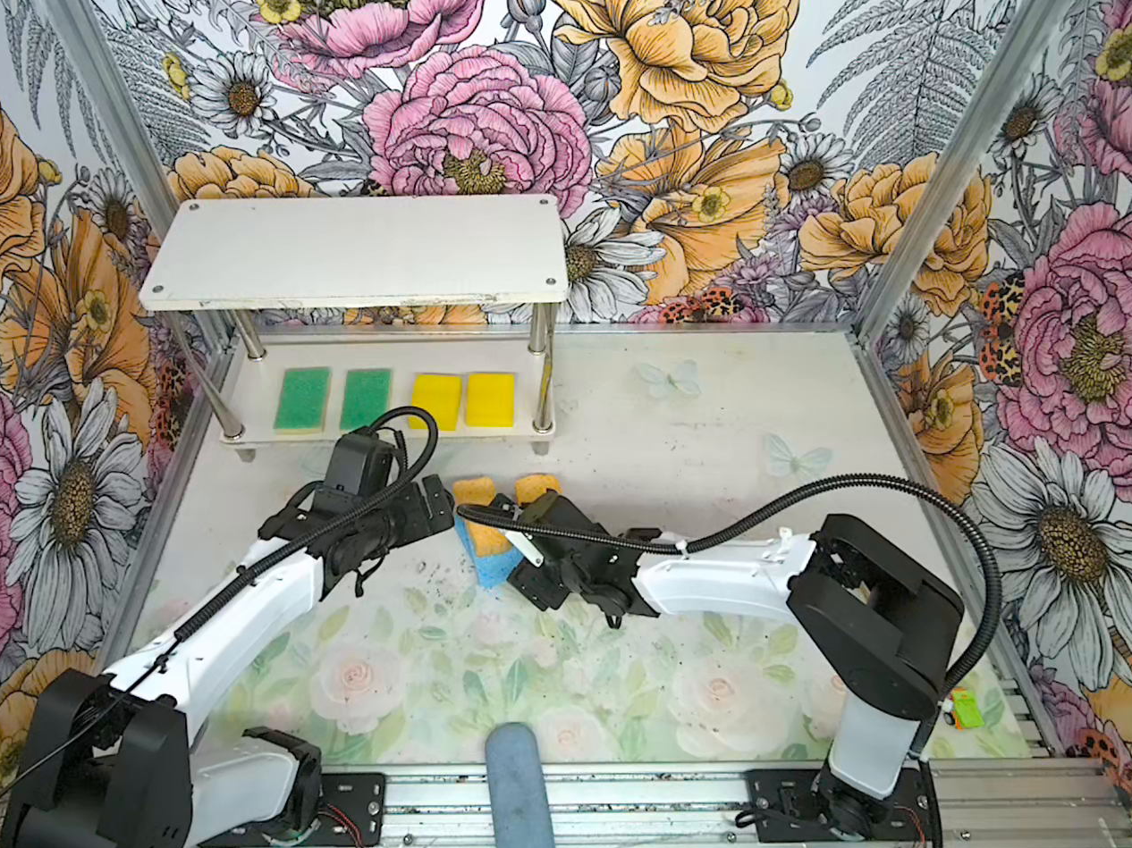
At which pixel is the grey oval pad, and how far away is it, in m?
(520, 791), 0.736 m
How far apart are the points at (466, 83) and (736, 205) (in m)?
0.466
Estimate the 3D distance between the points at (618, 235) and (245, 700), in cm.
86.5
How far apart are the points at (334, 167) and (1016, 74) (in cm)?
95.6
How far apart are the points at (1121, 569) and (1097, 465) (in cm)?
11.9
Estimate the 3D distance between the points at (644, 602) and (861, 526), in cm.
22.1
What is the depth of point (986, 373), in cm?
98.3
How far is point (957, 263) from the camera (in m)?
1.048
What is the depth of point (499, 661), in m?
0.860
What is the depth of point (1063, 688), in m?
0.839
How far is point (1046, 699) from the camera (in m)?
0.868
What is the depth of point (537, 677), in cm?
84.7
